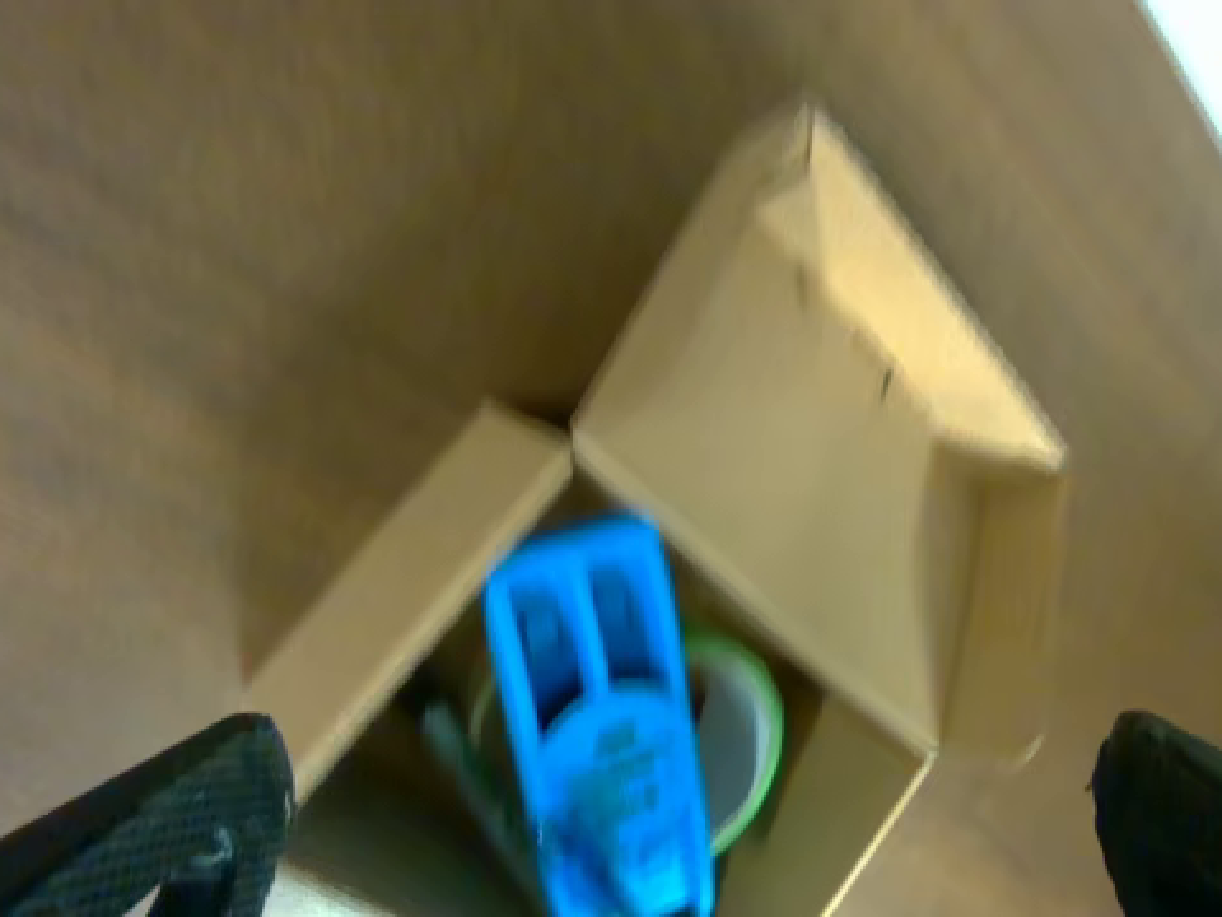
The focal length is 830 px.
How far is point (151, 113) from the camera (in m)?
0.253
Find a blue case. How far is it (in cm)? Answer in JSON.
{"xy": [584, 638], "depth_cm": 23.9}
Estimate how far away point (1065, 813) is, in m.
0.520
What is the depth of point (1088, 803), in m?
0.529
